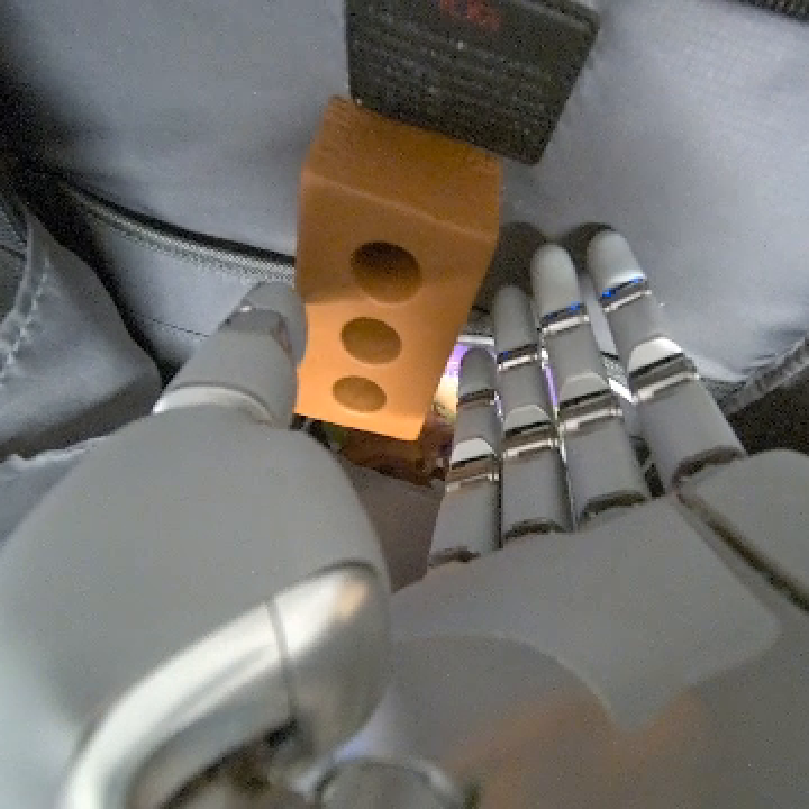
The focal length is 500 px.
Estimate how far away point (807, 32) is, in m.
0.11
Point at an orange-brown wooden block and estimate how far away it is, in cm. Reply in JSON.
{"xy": [401, 183], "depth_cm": 13.0}
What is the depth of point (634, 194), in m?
0.15
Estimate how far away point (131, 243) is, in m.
0.18
